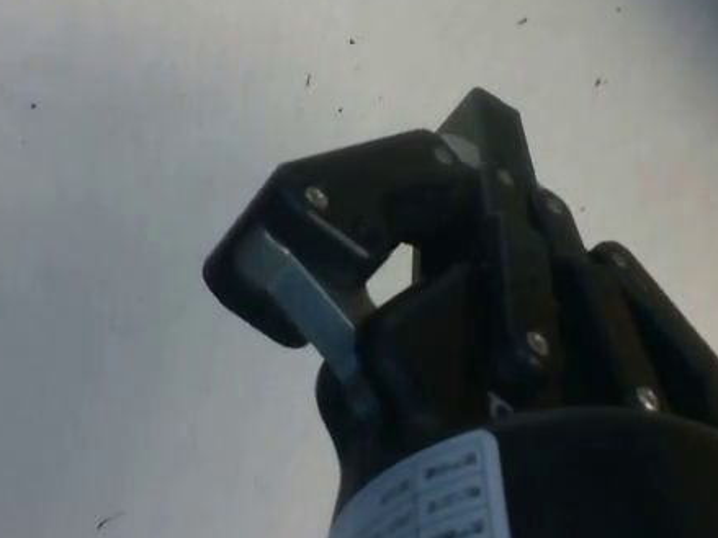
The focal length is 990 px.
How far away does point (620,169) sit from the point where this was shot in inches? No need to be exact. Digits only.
18

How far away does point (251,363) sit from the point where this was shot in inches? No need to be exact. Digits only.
19

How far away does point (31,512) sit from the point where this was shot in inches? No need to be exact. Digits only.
20

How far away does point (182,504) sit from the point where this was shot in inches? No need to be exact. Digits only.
20

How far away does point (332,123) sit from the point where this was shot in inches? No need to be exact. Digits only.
17

